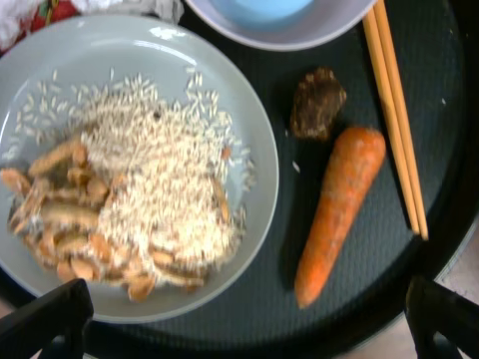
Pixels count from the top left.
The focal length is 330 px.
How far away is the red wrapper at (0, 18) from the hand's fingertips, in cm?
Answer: My estimate: 20.7 cm.
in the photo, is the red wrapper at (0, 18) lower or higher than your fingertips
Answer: The red wrapper at (0, 18) is higher in the photo.
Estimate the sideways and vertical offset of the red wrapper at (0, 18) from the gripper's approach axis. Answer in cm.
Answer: You'd move 14.1 cm to the left and 7.5 cm up.
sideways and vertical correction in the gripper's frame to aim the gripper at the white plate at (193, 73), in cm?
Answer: Aligning the claw with the white plate at (193, 73) in the gripper frame takes 3.6 cm to the left and 4.3 cm up.
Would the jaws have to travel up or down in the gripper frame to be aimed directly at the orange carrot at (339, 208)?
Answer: Shift down.
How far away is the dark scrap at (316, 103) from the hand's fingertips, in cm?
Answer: My estimate: 13.4 cm.
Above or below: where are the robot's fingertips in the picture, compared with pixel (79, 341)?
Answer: The robot's fingertips appear above pixel (79, 341) in the picture.
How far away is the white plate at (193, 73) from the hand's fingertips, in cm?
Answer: My estimate: 15.3 cm.
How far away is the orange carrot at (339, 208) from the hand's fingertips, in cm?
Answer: My estimate: 12.2 cm.
